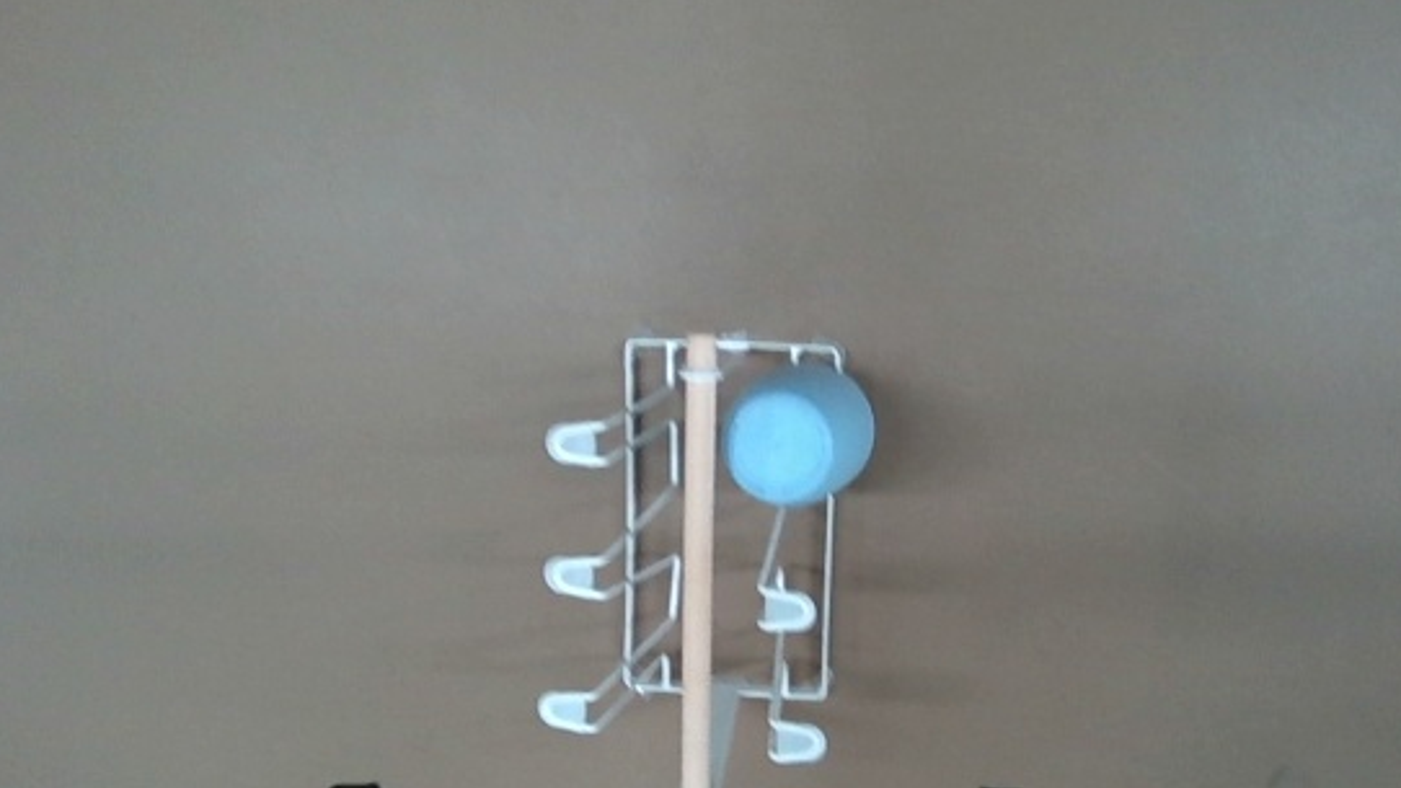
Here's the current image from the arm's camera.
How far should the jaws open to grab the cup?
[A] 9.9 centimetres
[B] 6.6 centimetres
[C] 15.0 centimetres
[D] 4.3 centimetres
B

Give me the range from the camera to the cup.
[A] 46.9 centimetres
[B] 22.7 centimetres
A

